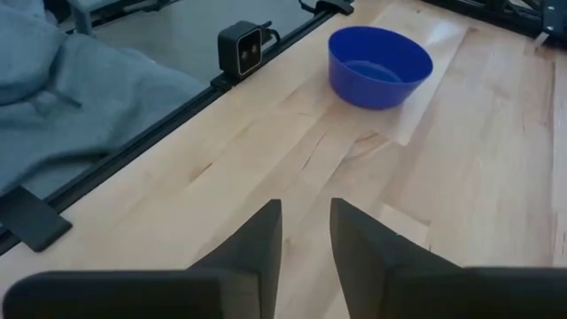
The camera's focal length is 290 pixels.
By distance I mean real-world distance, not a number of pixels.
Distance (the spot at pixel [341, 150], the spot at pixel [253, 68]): 14.6 cm.
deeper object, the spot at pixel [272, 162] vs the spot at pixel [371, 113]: The spot at pixel [371, 113].
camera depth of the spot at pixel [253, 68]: 34.1 cm.
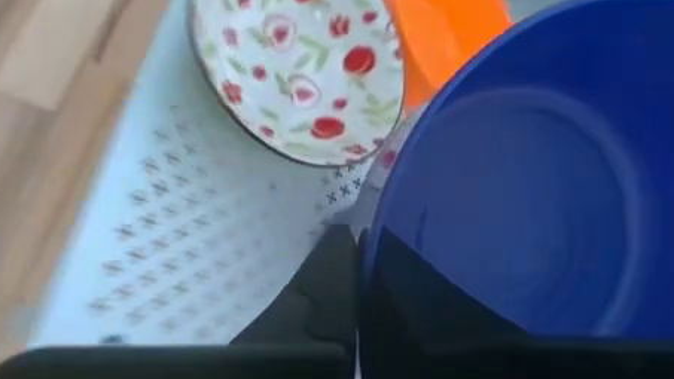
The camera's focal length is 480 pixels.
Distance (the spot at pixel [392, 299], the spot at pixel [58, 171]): 32.6 cm.
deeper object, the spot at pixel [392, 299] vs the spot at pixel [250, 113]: The spot at pixel [250, 113].
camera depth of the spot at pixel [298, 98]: 26.4 cm.
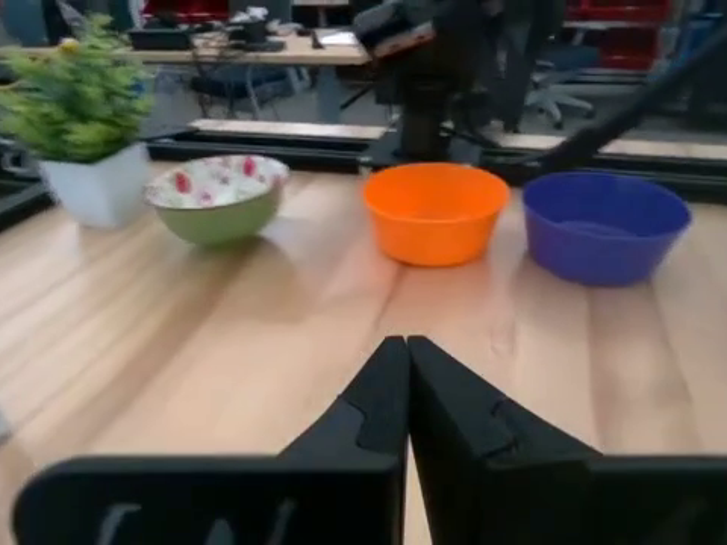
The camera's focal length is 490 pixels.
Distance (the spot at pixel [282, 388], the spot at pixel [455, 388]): 21.9 cm.
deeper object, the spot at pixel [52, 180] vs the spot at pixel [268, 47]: The spot at pixel [268, 47].
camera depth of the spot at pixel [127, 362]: 30.6 cm.
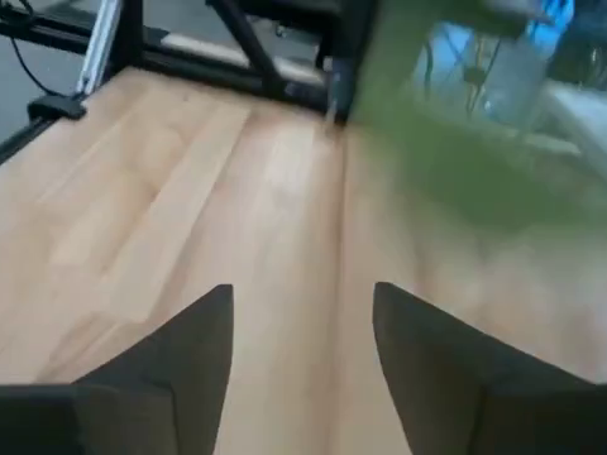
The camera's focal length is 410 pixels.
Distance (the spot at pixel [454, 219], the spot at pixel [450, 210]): 1.6 cm.
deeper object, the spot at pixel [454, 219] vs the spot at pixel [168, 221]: The spot at pixel [454, 219].
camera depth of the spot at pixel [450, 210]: 49.2 cm.
